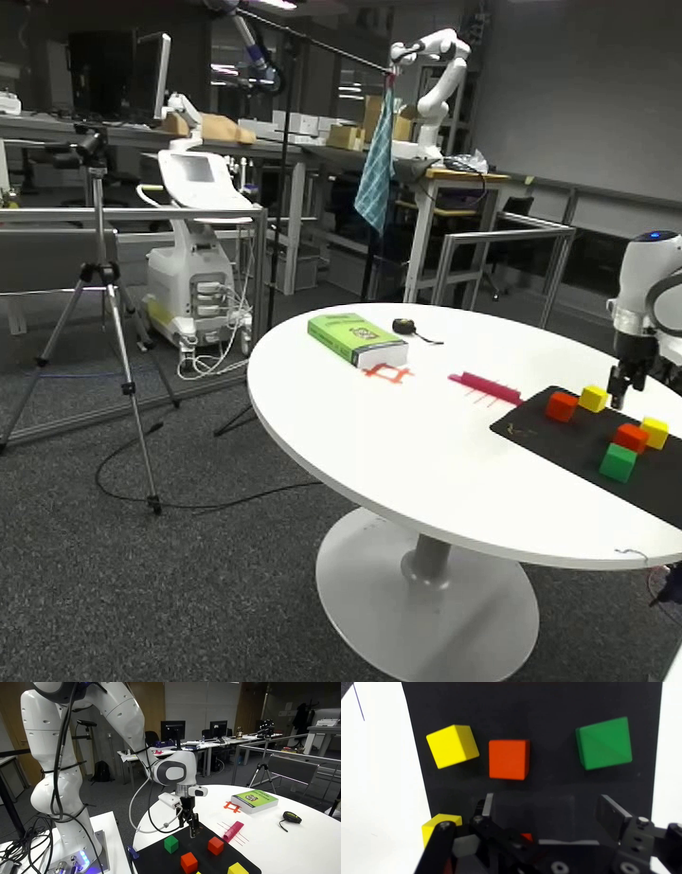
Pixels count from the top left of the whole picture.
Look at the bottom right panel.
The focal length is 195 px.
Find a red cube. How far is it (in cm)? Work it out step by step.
Pixel: (507, 759)
Endpoints: (509, 739), (509, 779)
Size in the image = 779 - 739 = 40 px
Real size ≈ 5.2 cm
Distance from the camera = focal length · real size / size in the image = 195 · 5.2 / 40 = 25.4 cm
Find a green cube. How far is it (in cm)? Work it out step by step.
Pixel: (605, 744)
Endpoints: (600, 722), (609, 766)
Size in the image = √((609 - 600)² + (766 - 722)²) = 45 px
Real size ≈ 5.2 cm
Distance from the camera = focal length · real size / size in the image = 195 · 5.2 / 45 = 22.5 cm
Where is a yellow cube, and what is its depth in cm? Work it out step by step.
Pixel: (447, 747)
Endpoints: (431, 752), (473, 737)
Size in the image = √((473 - 431)² + (752 - 737)²) = 45 px
Real size ≈ 6.6 cm
Distance from the camera = focal length · real size / size in the image = 195 · 6.6 / 45 = 28.6 cm
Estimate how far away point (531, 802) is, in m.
0.317
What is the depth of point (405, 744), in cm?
35.0
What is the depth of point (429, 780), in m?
0.355
